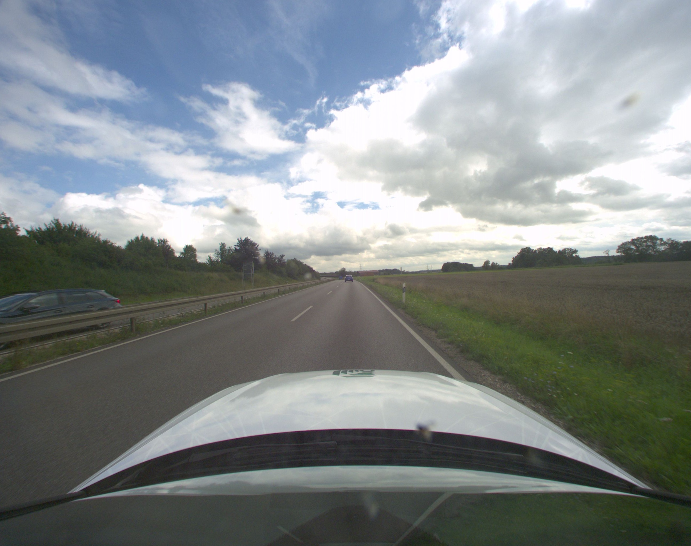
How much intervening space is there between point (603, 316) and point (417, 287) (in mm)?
16158

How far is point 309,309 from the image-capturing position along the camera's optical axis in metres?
11.3

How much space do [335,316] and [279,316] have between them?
2.08m

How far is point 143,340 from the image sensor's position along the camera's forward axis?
6.59 meters

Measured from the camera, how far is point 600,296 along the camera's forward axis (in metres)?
10.1

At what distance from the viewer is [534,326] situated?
7394mm

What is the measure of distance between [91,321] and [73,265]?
98.7ft

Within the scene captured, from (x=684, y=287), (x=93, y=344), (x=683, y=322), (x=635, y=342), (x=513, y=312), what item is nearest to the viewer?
(x=635, y=342)

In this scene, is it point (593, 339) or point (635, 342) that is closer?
point (635, 342)

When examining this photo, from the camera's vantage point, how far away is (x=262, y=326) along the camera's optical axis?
792 centimetres

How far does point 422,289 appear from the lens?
21.6 metres

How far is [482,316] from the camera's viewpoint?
9.63m

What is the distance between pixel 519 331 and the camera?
7336mm

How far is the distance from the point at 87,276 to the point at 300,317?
101 feet

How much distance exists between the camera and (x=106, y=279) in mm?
27859

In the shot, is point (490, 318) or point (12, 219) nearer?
point (490, 318)

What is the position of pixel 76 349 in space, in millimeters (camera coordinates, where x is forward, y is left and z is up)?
(5953, 6296, -1776)

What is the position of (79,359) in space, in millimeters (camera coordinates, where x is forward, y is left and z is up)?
(5029, 5278, -1694)

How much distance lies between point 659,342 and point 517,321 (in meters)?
3.50

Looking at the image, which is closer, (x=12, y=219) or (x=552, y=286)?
(x=552, y=286)

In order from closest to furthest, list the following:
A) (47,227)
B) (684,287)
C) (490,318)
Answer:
(490,318)
(684,287)
(47,227)

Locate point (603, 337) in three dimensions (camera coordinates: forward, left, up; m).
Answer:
(5.50, -5.40, -1.39)

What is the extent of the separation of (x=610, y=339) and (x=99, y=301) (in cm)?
1443
